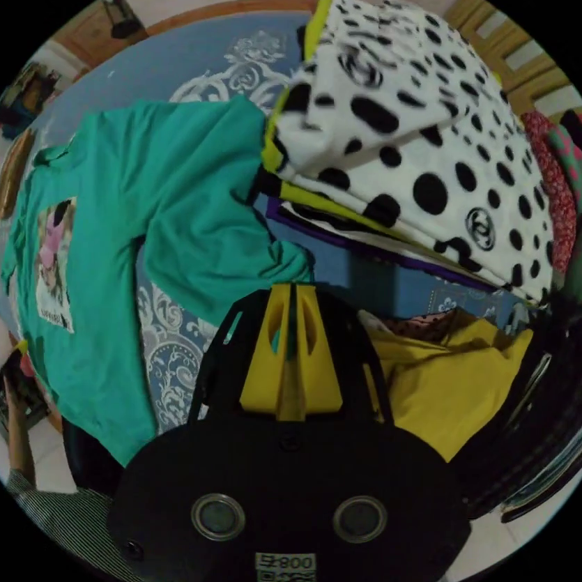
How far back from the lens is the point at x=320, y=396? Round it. 6 centimetres
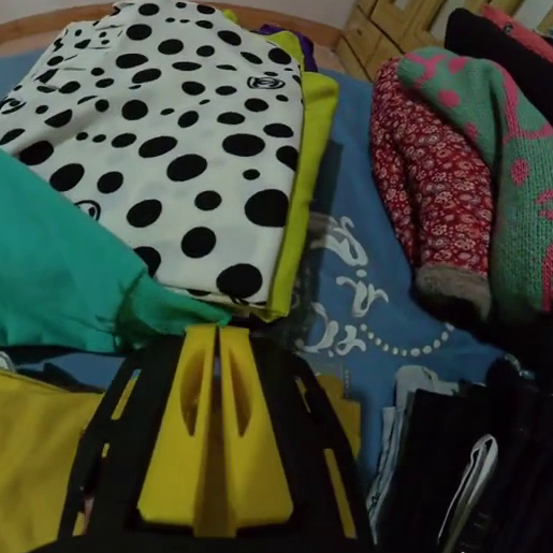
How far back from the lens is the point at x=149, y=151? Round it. 18 centimetres
